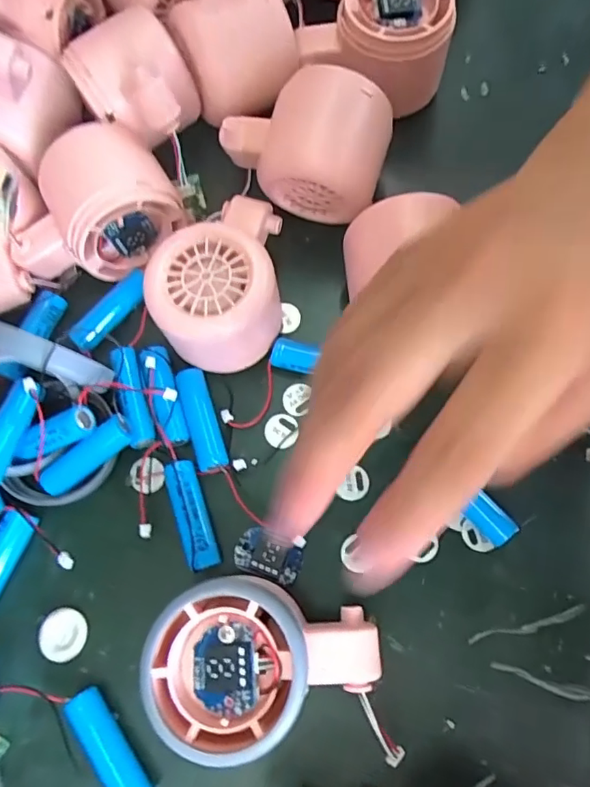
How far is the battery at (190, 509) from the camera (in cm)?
24.3
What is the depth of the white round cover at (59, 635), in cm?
23.7
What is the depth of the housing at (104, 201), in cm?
26.3
